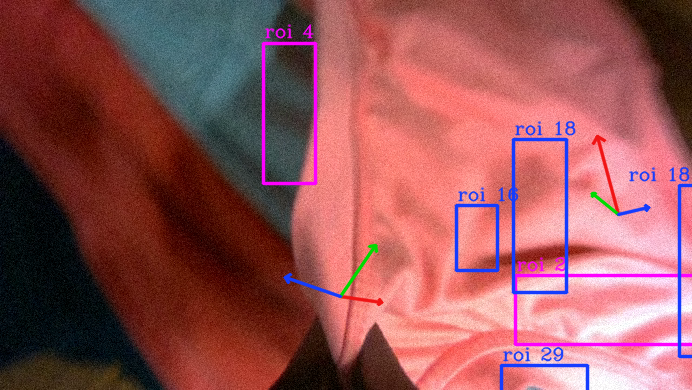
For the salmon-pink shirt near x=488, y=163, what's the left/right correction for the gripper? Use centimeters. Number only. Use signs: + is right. 8.0
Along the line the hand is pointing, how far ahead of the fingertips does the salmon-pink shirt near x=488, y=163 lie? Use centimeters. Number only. 11.2
